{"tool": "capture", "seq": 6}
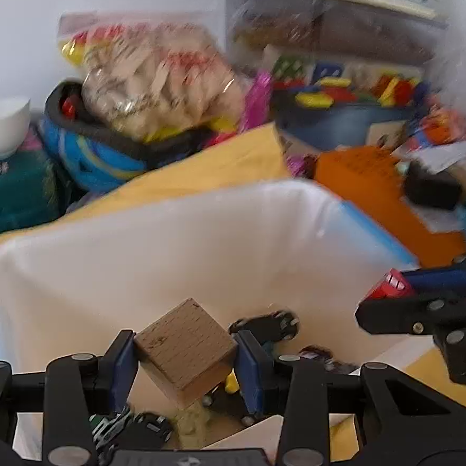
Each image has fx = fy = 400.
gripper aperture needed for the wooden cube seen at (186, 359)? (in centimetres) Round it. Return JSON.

{"result_cm": 3}

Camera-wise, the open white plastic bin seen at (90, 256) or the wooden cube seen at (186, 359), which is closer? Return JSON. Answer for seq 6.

{"result": "wooden cube"}

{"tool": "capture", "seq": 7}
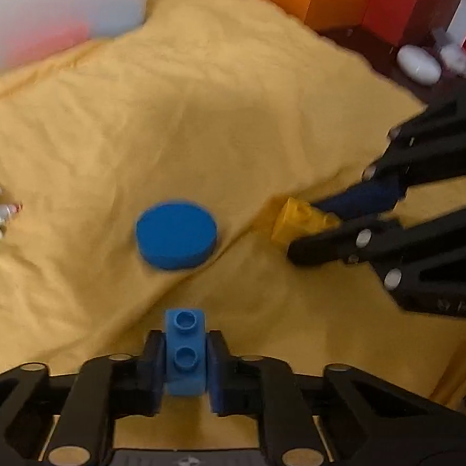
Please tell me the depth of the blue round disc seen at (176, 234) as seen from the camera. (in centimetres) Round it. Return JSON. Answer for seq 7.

{"result_cm": 19}

